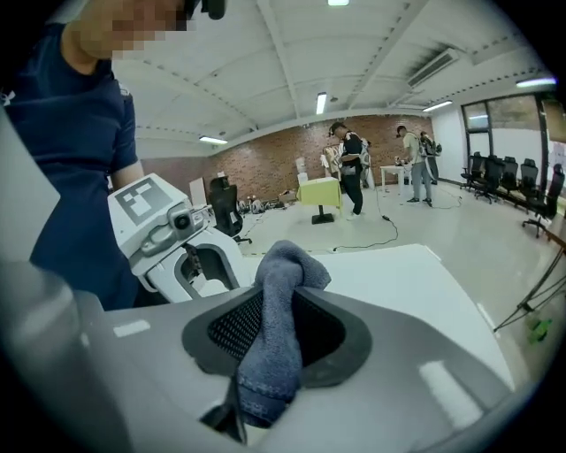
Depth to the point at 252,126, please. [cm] Looks like 382.9cm.
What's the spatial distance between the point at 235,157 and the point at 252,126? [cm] Roughly 138.6cm.
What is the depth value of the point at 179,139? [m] Its depth is about 2.950m.
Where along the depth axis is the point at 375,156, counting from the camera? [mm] The point at 375,156 sits about 3557mm away.
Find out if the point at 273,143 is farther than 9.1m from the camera no
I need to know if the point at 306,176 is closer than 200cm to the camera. no
